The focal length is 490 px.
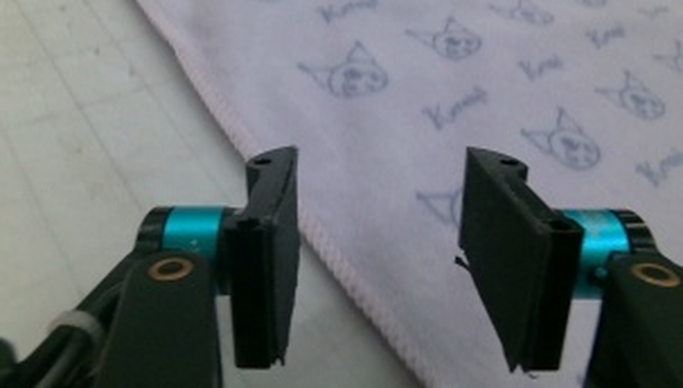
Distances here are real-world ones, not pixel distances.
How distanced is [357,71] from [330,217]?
62 millimetres

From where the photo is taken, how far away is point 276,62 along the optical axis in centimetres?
16.9

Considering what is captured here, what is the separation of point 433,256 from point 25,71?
0.131 metres

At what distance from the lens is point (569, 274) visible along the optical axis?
71mm

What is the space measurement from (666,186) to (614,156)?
0.76 inches

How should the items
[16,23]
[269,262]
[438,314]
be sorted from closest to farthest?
[269,262], [438,314], [16,23]

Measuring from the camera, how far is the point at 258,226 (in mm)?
70

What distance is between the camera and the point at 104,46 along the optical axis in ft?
0.510

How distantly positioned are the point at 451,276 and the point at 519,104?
0.084 meters

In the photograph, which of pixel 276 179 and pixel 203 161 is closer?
pixel 276 179

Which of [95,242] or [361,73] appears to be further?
[361,73]

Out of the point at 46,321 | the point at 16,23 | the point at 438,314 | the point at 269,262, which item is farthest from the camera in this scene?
the point at 16,23

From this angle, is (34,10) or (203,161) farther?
(34,10)

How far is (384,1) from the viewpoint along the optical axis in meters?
0.206

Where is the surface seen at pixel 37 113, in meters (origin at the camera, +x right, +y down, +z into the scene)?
(-0.085, -0.022, 0.134)

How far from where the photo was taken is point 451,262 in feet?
0.440

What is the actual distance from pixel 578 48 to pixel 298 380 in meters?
0.189

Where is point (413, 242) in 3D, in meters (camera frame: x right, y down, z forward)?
(0.020, 0.013, 0.137)

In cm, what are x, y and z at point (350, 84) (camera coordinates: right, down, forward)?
(0.3, -3.8, 16.6)

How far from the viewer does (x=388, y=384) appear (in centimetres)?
11.2

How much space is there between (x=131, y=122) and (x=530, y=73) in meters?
0.151

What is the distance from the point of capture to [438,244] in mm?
138

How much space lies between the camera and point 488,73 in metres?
0.190
